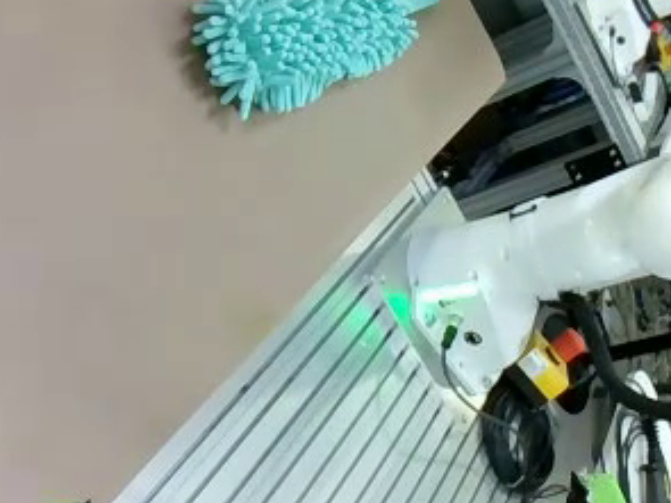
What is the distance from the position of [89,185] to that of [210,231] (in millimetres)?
102

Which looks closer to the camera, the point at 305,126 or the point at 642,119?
the point at 305,126

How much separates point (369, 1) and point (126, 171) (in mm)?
334

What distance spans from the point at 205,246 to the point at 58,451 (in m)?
0.19

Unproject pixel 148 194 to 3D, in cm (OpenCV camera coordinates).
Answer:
(-12.5, -3.9, 54.6)

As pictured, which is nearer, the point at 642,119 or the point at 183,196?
the point at 183,196

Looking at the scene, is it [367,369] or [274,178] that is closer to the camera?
[274,178]

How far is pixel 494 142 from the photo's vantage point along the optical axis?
7.634 feet

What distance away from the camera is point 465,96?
923 mm

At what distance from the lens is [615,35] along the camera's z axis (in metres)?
1.80

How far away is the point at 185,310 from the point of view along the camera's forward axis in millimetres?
543

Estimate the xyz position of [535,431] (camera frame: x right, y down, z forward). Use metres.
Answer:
(0.283, 0.252, 1.122)

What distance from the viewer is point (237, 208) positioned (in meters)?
0.61

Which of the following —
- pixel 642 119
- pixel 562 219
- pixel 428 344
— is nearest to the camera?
pixel 562 219

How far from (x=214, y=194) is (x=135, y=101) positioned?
3.52 inches

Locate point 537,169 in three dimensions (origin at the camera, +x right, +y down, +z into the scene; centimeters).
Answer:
(55.3, -22.8, 220.7)

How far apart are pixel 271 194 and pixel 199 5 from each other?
0.531 ft

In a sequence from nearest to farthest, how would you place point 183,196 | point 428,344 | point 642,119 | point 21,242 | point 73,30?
point 21,242
point 73,30
point 183,196
point 428,344
point 642,119

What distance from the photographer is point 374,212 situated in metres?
0.73

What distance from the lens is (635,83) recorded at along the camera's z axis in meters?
1.87

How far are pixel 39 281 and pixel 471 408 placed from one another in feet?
2.13

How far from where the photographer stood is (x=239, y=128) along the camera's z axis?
2.070 feet

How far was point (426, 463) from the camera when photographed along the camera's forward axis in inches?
36.29
